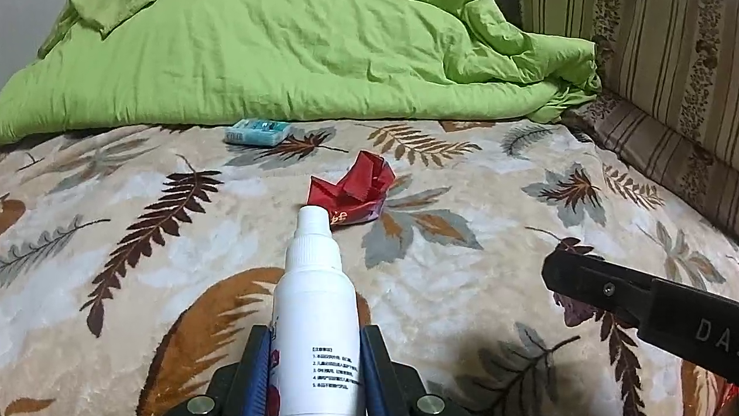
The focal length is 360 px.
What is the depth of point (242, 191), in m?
0.350
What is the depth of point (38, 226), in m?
0.288
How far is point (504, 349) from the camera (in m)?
0.191
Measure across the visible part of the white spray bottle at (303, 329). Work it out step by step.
Physical span ~ 2.7 cm
Endpoints: (271, 330), (359, 328)
Span in pixels = sqrt((359 - 271)**2 + (330 - 328)**2) = 88 px
